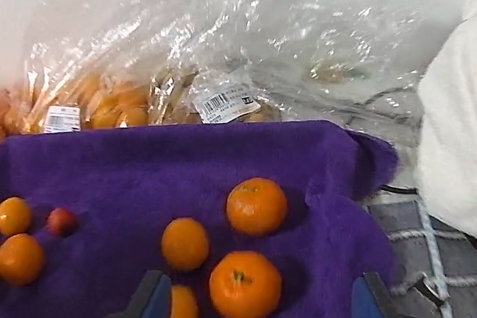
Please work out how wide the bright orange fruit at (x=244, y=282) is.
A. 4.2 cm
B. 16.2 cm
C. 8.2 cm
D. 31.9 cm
A
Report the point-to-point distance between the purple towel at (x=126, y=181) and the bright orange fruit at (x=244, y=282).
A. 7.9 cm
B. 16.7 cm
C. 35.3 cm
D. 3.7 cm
B
